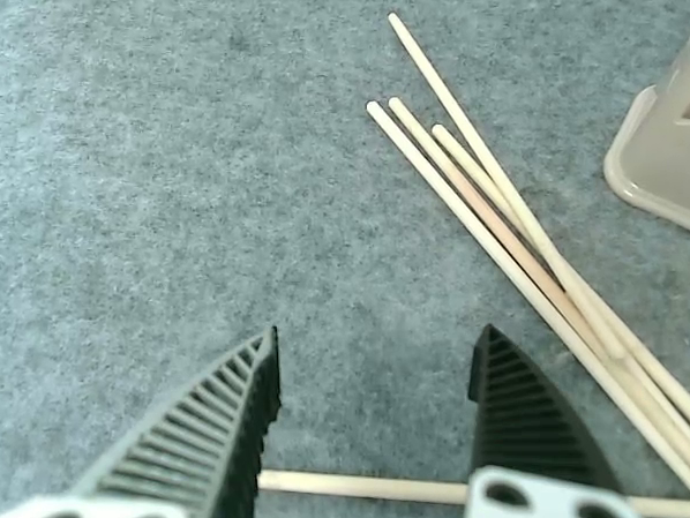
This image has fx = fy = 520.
Given point (584, 445) and point (114, 188), return the one farther from the camera.
A) point (114, 188) B) point (584, 445)
A)
What depth does the camera see point (133, 225) at?
A) 46.6 cm B) 9.9 cm C) 21.4 cm D) 101.3 cm
C)
need distance point (492, 87) to point (133, 225)
A) 17.3 cm B) 8.0 cm C) 5.4 cm D) 11.7 cm
A)
Estimate the distance that separates point (122, 80) and point (662, 148).
A) 14.2 cm B) 23.4 cm
B)
What's the range from the camera to point (492, 87)?
A) 40.1 cm B) 24.6 cm C) 65.4 cm D) 15.1 cm
B)
Work out which of point (122, 80) and point (662, 148) is closer to the camera.
A) point (662, 148) B) point (122, 80)
A)
Can you tell if point (175, 250) is more than 8.4 cm away from the camera?
A) Yes B) No
A)
